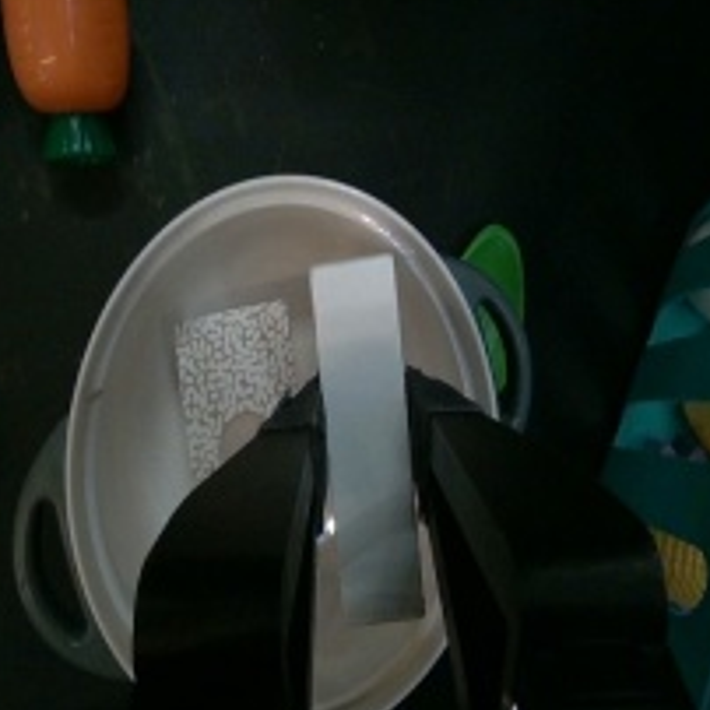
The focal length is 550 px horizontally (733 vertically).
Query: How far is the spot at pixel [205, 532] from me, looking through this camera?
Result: 8.1 centimetres
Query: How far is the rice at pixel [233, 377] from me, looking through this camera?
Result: 16.6 centimetres
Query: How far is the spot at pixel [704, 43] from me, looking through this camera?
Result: 21.8 centimetres
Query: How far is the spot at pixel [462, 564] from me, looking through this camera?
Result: 11.5 centimetres
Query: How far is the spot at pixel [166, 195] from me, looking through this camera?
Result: 17.7 centimetres
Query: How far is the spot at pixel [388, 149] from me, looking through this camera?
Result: 19.2 centimetres
